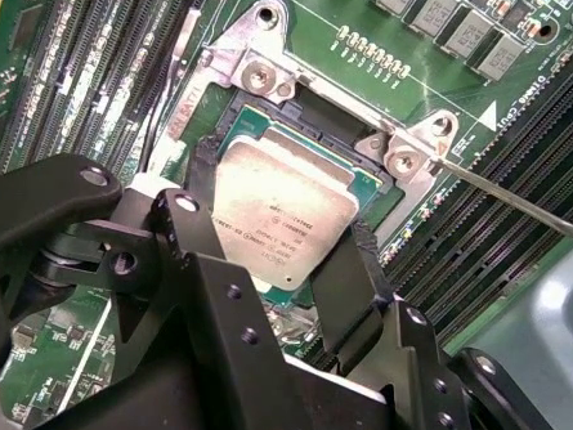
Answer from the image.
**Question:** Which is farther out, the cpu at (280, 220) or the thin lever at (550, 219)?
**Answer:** cpu

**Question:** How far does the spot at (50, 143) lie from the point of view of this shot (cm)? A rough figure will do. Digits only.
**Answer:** 14

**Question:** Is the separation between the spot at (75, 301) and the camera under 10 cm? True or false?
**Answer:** False

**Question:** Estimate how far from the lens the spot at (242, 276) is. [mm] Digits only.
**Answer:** 91

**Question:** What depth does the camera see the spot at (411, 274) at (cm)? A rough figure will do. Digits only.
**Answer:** 17

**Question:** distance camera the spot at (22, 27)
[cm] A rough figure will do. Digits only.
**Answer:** 11

